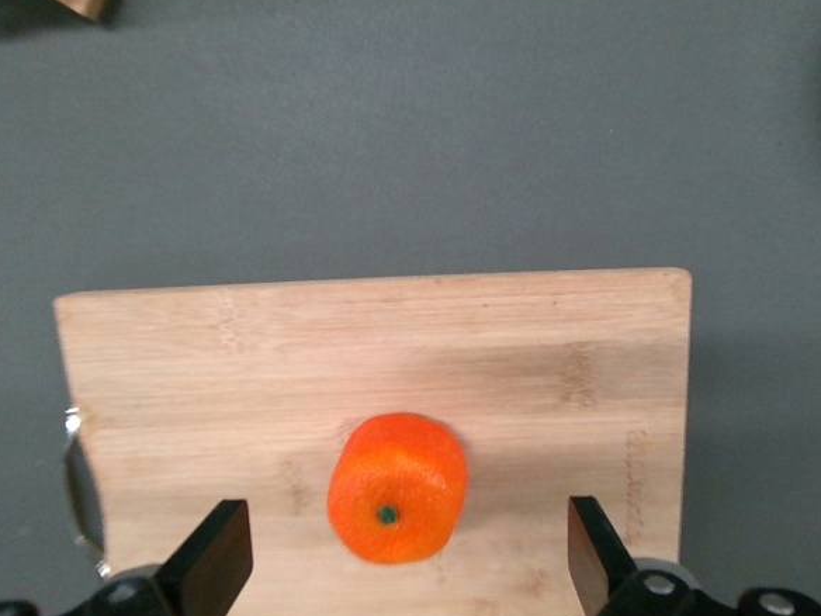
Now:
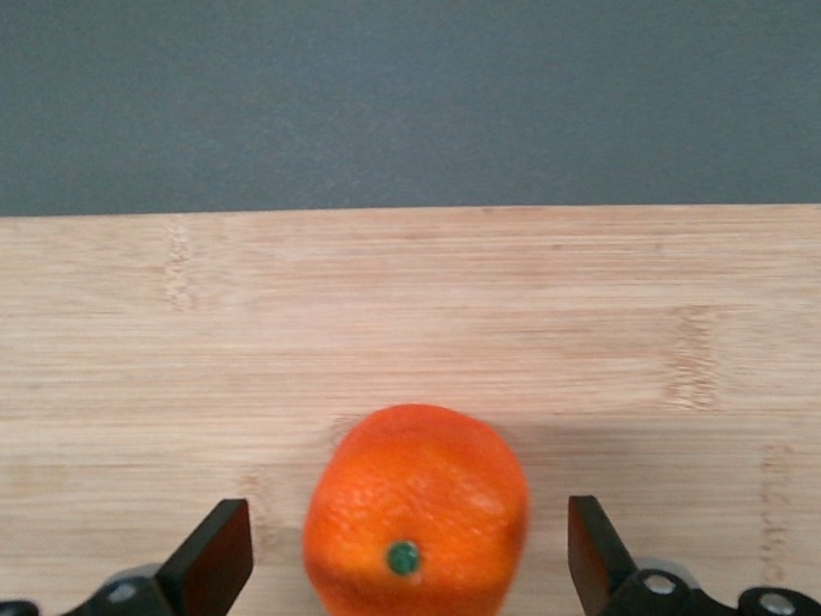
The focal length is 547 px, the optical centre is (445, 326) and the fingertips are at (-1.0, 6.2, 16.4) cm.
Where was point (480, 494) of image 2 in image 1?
[433, 477]
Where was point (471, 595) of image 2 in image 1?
[429, 534]
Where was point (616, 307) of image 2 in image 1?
[527, 344]
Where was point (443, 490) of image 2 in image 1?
[410, 475]
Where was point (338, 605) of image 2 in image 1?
[349, 541]
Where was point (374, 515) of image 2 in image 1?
[369, 492]
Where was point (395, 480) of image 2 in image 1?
[380, 471]
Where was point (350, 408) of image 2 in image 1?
[351, 414]
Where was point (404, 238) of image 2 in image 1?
[381, 302]
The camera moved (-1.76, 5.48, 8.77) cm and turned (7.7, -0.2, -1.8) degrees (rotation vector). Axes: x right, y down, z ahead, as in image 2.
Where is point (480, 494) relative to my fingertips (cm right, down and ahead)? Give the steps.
Same point in image 1: (433, 477)
Lens distortion: small
Without the rotation = (433, 477) rotated by (-7.7, 0.2, 1.8) degrees = (428, 559)
Parallax in y = 559 - 494 = 65 px
Pixels from centre = 559 - 326 = 233 px
Depth = (focal length × move down - pixels from centre × move ahead) / parallax = (547 × 5.48 - 233 × 8.77) / 65 = (2997.56 - 2043.41) / 65 = 954.15 / 65 = 14.7 cm
Right of the camera = (x - centre x) × depth / focal length = (480 - 445) × 14.7 / 547 = 0.9 cm
Down from the camera = (y - centre y) × depth / focal length = (494 - 326) × 14.7 / 547 = 4.5 cm
Offset = (right, down, depth) - fingertips = (0.9, 4.5, 14.7) - (-1.0, 6.2, 16.4) = (1.9, -1.7, -1.7) cm
Would closing now pinch that exact spot? maybe
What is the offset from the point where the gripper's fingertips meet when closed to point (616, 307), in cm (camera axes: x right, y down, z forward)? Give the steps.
Same point in image 1: (527, 344)
Lens distortion: small
Without the rotation = (527, 344) rotated by (-7.7, 0.2, 1.8) degrees = (528, 421)
Parallax in y = 421 - 307 = 114 px
Pixels from centre = 421 - 326 = 95 px
Depth = (focal length × move down - pixels from centre × move ahead) / parallax = (547 × 5.48 - 95 × 8.77) / 114 = (2997.56 - 833.15) / 114 = 2164.41 / 114 = 19.0 cm
Right of the camera = (x - centre x) × depth / focal length = (616 - 445) × 19.0 / 547 = 5.9 cm
Down from the camera = (y - centre y) × depth / focal length = (307 - 326) × 19.0 / 547 = -0.7 cm
Offset = (right, down, depth) - fingertips = (5.9, -0.7, 19.0) - (-1.0, 6.2, 16.4) = (6.9, -6.9, 2.6) cm
Would closing now pinch that exact spot? no
